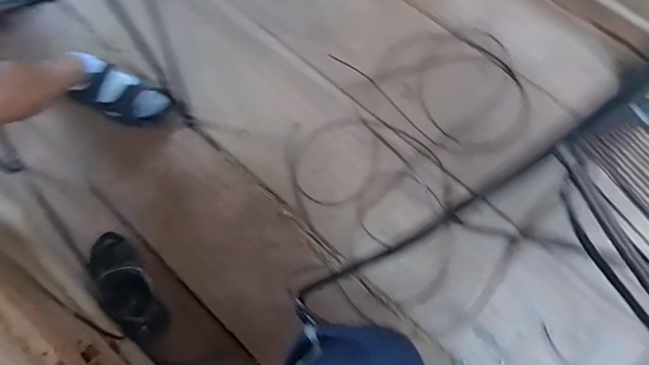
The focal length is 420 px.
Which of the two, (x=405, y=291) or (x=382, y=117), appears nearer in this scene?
(x=405, y=291)

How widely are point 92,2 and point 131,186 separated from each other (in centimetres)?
45.3

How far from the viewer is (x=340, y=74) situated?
1036 mm

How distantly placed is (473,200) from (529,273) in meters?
0.220

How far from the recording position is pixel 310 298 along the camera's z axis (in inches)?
32.14

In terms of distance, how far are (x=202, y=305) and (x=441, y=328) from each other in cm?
50.8

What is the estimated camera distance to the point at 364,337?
423mm

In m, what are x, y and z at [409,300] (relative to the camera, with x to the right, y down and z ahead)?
(0.181, 0.250, 0.890)

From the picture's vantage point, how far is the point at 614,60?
3.145 ft

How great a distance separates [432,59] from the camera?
104.5 cm

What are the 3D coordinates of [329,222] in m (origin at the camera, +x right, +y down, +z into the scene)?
(0.011, 0.090, 0.949)

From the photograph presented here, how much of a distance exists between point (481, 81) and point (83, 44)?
992 millimetres

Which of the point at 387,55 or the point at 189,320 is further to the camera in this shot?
the point at 387,55

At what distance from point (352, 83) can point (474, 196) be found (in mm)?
400

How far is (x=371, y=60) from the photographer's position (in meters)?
1.066

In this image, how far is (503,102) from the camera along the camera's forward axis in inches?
40.73

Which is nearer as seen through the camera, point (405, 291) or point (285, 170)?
point (405, 291)

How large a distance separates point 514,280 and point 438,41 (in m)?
0.599

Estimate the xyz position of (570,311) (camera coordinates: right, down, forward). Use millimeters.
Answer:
(512, 269, 874)

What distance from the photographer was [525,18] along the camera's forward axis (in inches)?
41.17

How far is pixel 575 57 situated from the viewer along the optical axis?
1.001m
